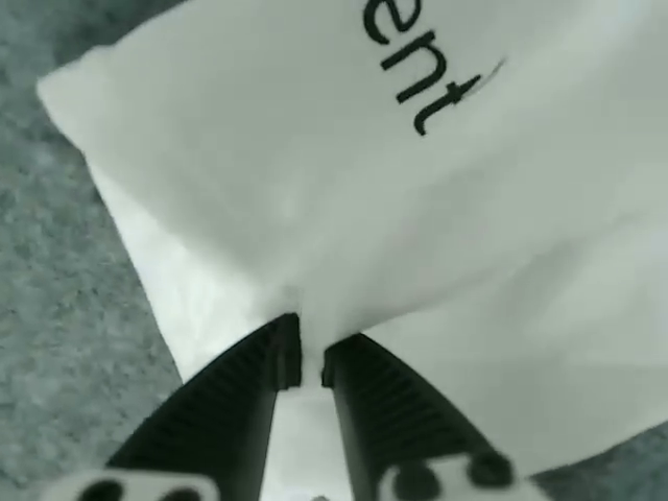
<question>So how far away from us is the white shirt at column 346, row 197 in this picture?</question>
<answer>around 14.8cm</answer>
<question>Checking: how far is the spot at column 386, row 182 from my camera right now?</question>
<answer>around 14.6cm</answer>
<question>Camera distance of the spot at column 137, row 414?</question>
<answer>around 16.4cm</answer>
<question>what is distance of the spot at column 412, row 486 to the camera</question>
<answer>around 8.4cm</answer>
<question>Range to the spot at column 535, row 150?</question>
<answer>around 14.6cm</answer>
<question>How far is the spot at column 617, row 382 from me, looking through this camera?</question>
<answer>around 17.5cm</answer>
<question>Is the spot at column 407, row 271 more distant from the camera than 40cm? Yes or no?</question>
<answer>no</answer>
